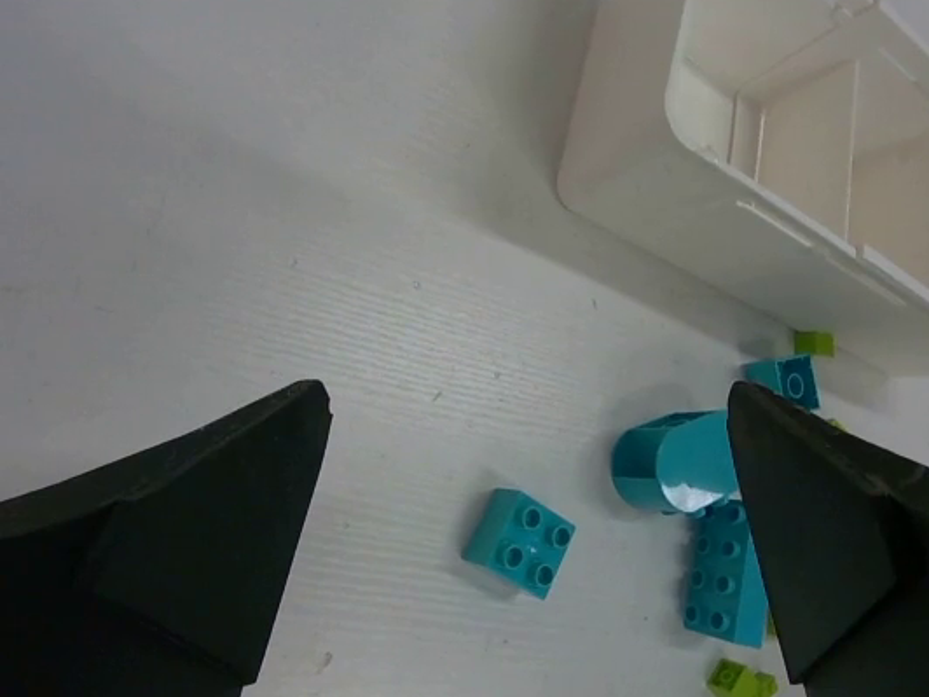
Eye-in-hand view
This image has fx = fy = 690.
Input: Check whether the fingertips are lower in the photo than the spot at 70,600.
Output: No.
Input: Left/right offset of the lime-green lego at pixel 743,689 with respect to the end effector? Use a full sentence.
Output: The side-to-side move that centers the gripper on the lime-green lego at pixel 743,689 is 9.1 cm to the right.
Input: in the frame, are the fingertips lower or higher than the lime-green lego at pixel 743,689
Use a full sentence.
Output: The fingertips are higher in the frame.
